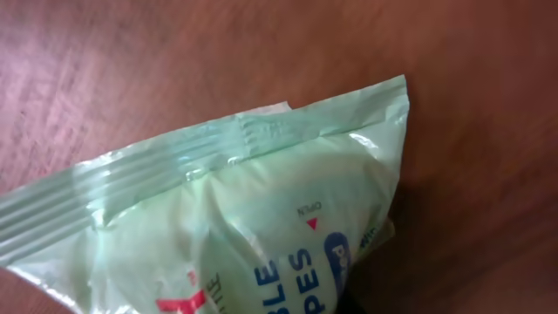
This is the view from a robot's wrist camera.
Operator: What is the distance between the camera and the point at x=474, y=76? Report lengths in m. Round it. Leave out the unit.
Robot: 0.07
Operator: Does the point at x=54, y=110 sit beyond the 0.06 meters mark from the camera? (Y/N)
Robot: Y.
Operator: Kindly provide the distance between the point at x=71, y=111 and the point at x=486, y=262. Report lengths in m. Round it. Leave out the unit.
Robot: 0.14
